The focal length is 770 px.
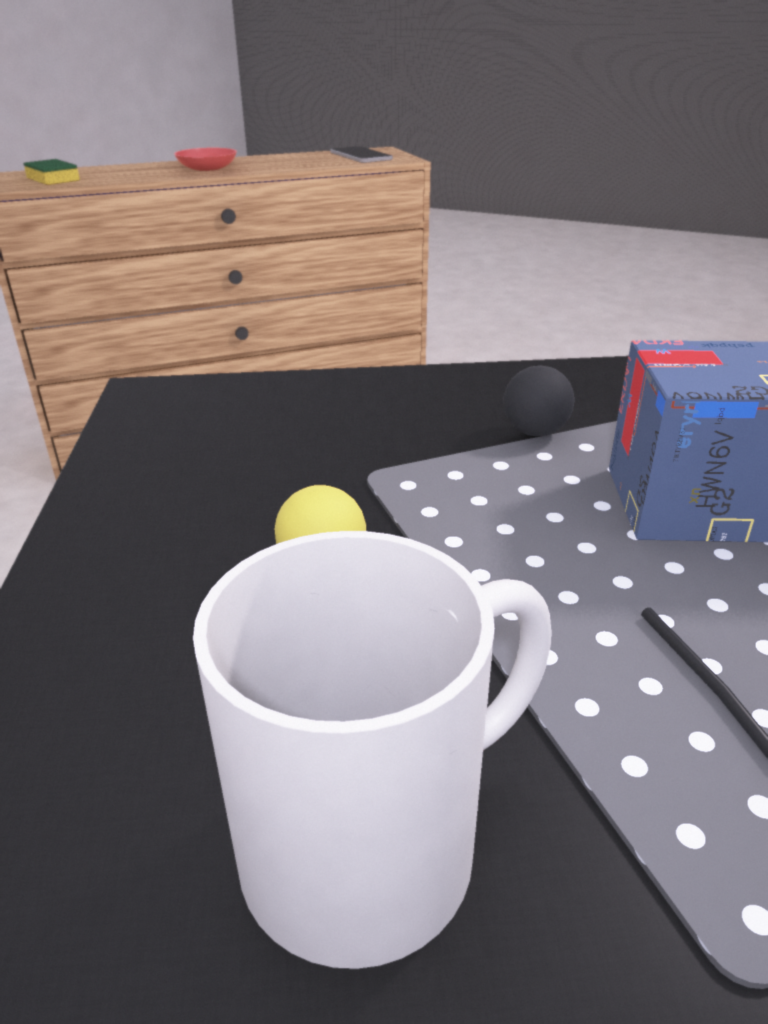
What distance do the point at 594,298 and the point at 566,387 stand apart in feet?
7.743

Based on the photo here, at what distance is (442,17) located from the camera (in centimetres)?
339.0

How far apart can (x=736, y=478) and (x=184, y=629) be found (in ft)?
0.867

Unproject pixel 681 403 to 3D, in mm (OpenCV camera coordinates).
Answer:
(133, -48, 343)

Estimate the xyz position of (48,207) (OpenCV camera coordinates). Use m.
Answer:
(-0.589, -0.535, 1.348)

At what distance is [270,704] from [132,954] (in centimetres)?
7.9

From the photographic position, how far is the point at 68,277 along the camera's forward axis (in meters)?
1.418

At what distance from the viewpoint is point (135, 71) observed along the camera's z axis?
3.302 metres

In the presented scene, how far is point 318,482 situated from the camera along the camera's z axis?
44.0cm

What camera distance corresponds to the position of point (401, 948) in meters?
0.217

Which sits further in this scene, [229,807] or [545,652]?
[545,652]

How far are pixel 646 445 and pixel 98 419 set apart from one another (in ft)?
1.139

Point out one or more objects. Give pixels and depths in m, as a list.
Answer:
- mug (368, 792): 0.175 m

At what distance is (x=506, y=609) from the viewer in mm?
224

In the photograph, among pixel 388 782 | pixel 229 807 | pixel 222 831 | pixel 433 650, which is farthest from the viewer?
pixel 222 831

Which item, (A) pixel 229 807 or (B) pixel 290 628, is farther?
(B) pixel 290 628

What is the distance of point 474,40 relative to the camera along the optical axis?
3.382 metres

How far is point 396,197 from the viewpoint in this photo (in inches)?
60.96
